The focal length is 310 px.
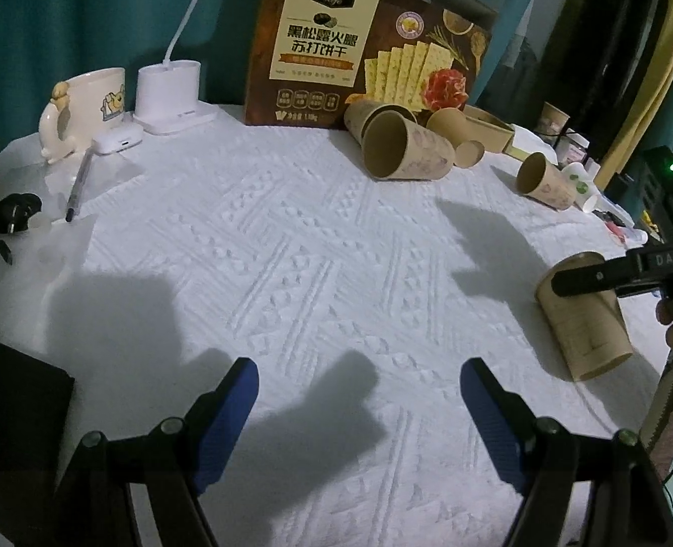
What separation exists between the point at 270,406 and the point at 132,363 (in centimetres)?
7.7

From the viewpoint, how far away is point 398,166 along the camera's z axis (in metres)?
0.280

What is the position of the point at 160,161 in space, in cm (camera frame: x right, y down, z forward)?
(-17.6, -11.0, 25.7)

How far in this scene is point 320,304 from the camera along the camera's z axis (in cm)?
18.5

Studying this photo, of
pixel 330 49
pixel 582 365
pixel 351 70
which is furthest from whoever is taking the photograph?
pixel 351 70

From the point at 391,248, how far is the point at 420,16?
1.068ft

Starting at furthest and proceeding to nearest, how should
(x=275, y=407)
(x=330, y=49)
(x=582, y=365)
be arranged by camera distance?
(x=330, y=49), (x=582, y=365), (x=275, y=407)

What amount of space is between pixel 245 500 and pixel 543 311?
262 millimetres

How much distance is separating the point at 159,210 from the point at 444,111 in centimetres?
40.2

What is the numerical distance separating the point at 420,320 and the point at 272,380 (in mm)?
101

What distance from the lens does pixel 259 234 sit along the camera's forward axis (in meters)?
0.216

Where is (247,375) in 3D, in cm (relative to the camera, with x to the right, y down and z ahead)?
(-3.3, 3.7, 10.7)

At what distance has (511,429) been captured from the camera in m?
0.066

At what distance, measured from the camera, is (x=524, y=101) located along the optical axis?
0.996 meters

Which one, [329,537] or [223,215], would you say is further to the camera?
[223,215]

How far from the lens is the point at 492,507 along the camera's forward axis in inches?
4.35

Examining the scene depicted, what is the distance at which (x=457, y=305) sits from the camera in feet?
0.684

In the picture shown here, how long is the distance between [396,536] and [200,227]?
223 millimetres

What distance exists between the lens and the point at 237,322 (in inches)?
6.42

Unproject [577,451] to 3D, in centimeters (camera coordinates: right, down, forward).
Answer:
(6.0, 4.5, 5.0)

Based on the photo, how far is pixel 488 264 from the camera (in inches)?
9.96

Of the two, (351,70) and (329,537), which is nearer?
(329,537)

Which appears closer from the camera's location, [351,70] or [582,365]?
[582,365]
